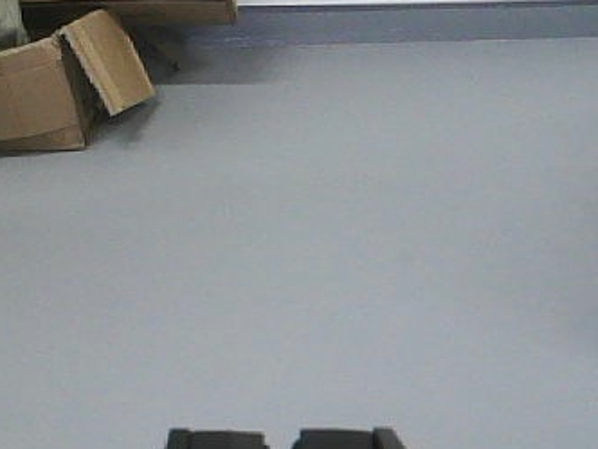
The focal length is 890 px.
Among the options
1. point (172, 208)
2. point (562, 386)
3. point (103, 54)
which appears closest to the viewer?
point (562, 386)

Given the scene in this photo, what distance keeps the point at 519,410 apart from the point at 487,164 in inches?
28.50

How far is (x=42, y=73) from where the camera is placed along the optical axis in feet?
6.178

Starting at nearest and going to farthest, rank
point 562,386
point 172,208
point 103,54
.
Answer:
point 562,386
point 172,208
point 103,54

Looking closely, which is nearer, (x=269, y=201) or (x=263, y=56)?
(x=269, y=201)

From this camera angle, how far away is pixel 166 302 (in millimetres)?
1564

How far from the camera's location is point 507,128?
2066mm

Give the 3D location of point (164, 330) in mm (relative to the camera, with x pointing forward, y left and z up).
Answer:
(1501, 228, -181)

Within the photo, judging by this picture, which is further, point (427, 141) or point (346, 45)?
point (346, 45)

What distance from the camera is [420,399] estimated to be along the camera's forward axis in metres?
1.366

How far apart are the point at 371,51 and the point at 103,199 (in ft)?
3.069

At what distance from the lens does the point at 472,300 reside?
1.561 meters

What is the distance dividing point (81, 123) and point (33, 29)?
0.864 ft

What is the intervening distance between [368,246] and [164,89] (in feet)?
2.741

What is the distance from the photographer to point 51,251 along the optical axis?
5.562 feet

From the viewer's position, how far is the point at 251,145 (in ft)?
6.632

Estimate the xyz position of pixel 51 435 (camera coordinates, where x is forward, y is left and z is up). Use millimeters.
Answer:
(1310, 368, -314)

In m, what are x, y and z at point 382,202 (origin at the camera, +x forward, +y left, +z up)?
(1.821, -0.170, 0.044)

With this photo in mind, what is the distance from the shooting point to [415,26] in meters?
2.455

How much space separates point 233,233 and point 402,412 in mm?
554

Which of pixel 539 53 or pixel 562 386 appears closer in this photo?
pixel 562 386

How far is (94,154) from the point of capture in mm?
2003

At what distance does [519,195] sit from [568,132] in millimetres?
300
